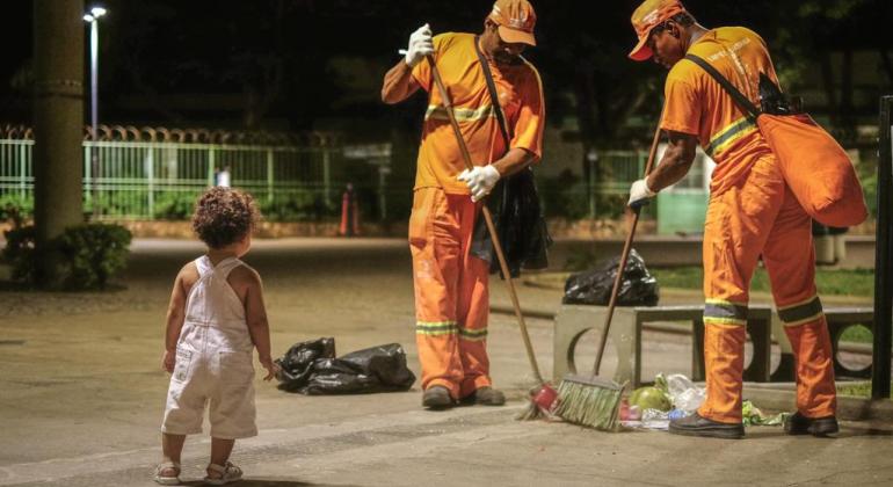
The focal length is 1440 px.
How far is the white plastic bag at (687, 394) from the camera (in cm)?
771.5
